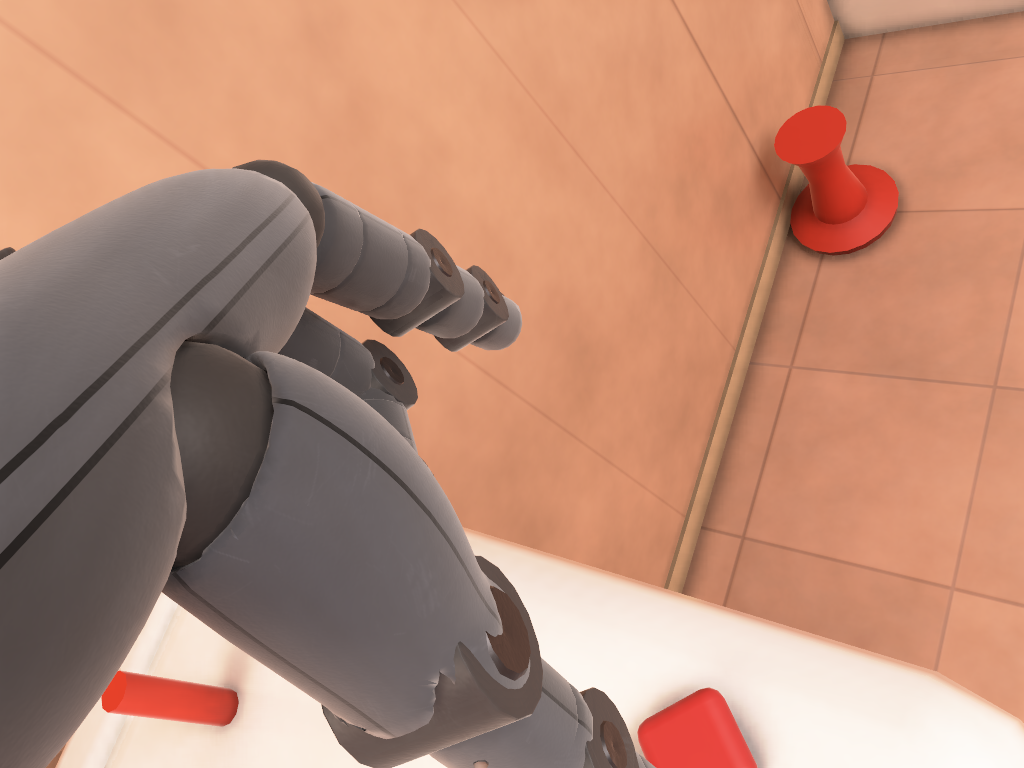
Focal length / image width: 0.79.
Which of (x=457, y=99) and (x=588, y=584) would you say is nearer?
(x=588, y=584)

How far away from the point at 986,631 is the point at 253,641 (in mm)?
1198

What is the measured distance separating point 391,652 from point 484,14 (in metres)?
0.848

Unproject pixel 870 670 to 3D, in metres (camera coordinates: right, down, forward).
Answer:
(0.138, 0.110, 0.313)

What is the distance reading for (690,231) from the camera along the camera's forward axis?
1215 mm

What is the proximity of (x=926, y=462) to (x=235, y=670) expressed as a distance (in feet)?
3.430

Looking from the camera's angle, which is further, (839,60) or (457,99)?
(839,60)

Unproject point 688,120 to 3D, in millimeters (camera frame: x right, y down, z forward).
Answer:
(255, -380, 1175)

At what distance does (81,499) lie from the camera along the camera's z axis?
6.5 centimetres

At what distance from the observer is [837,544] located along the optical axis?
3.952ft

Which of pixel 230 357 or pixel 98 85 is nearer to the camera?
pixel 230 357

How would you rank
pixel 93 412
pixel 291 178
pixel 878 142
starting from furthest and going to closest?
pixel 878 142, pixel 291 178, pixel 93 412

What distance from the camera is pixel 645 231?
3.670 feet

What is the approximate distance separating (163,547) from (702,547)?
1.316 meters

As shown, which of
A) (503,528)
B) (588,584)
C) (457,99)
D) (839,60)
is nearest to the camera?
(588,584)

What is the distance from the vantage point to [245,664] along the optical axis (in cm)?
46.5

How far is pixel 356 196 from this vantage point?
73.7cm

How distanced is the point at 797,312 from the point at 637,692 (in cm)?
117.8

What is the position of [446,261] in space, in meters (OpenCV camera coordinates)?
(-0.014, -0.027, 0.177)

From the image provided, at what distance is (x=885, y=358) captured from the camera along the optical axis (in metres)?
1.280

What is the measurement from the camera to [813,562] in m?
1.213

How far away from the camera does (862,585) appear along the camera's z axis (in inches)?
45.77

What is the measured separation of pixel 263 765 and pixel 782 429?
3.522 feet
